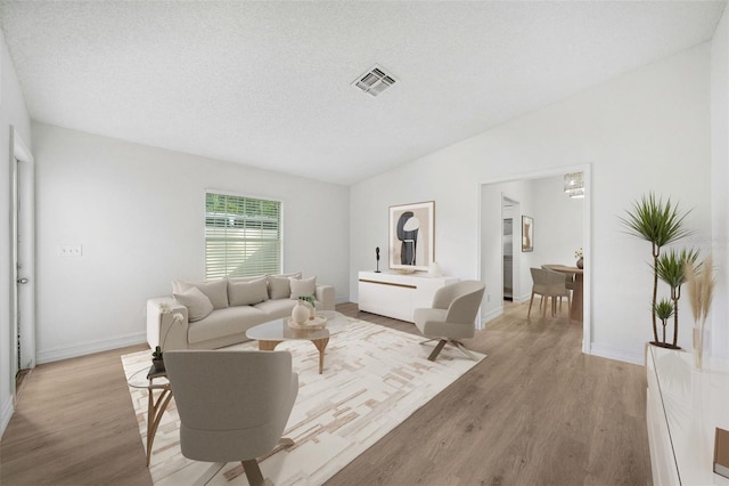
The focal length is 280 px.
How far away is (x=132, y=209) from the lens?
3.58m

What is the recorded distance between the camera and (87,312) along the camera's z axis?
3312mm

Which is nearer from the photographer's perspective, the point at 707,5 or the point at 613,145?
the point at 707,5

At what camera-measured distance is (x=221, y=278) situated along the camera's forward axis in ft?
13.9

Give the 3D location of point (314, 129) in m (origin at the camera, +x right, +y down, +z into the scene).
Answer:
(-0.65, -1.48, 3.70)

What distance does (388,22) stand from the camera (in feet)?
7.18

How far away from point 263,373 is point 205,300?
2.57 metres

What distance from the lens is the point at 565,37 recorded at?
2457 mm

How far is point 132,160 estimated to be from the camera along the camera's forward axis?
3.59 meters

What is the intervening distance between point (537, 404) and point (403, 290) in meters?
2.49

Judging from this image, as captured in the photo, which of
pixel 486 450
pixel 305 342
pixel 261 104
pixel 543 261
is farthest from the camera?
pixel 543 261

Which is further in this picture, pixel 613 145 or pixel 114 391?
pixel 613 145

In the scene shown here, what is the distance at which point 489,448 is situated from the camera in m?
1.79

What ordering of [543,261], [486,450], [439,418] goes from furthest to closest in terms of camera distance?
[543,261], [439,418], [486,450]

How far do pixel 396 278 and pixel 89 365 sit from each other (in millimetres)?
3917

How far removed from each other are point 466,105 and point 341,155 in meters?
2.00

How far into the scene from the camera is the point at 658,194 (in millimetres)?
2955

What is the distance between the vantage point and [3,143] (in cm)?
208

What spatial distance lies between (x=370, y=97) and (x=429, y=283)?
2.66 m

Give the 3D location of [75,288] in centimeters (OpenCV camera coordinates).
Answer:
(-331, 52, 325)

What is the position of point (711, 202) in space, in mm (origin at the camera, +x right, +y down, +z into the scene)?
(3300, -385, 2693)

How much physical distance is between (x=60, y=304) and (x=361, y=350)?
3.42 metres

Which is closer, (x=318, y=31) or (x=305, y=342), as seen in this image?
(x=318, y=31)
